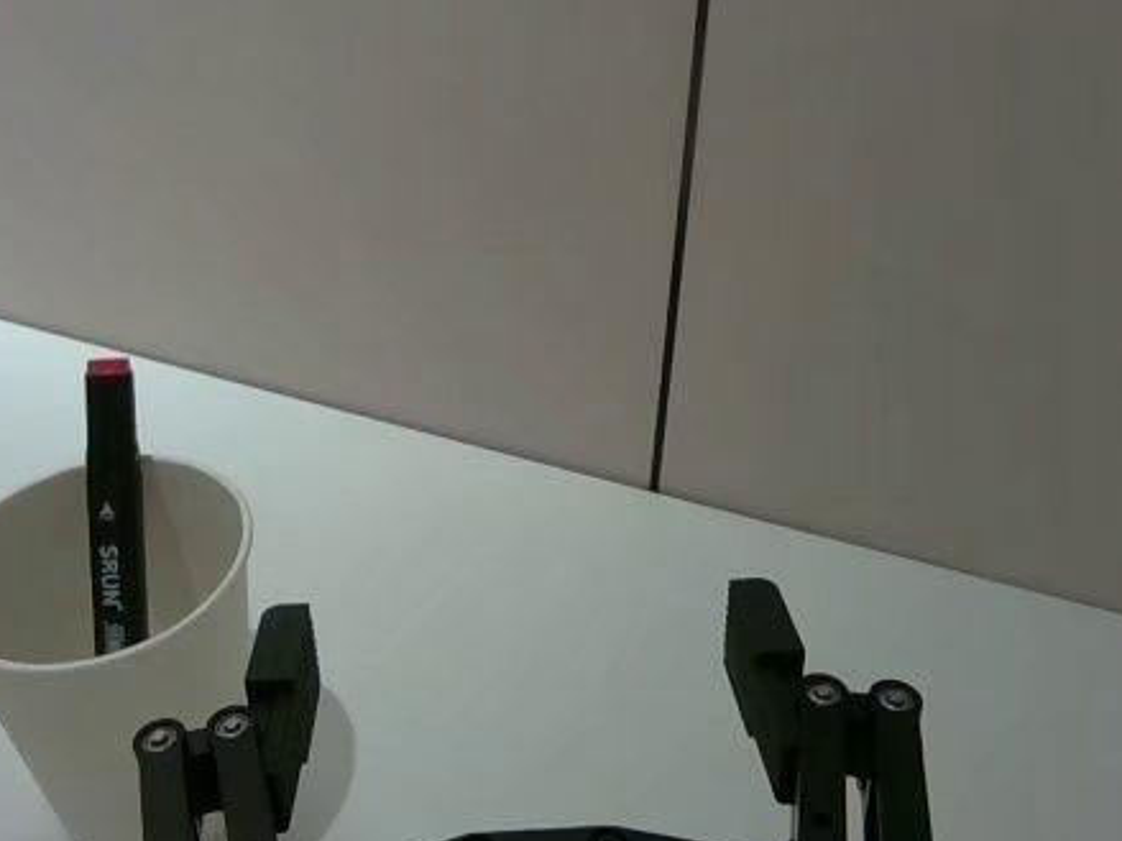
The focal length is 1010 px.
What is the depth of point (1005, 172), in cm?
34.2
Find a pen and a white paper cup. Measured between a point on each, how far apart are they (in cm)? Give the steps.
Pen: pixel (108, 379), depth ≈ 30.8 cm
White paper cup: pixel (11, 584), depth ≈ 31.5 cm
Gap across the image ≈ 7.3 cm
Depth gap = 31.5 - 30.8 = 0.7 cm
Total distance = √(gap across the image² + depth gap²) = √(7.3² + 0.7²) = 7.3 cm
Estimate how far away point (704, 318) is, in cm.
41.6
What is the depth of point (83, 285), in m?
0.575
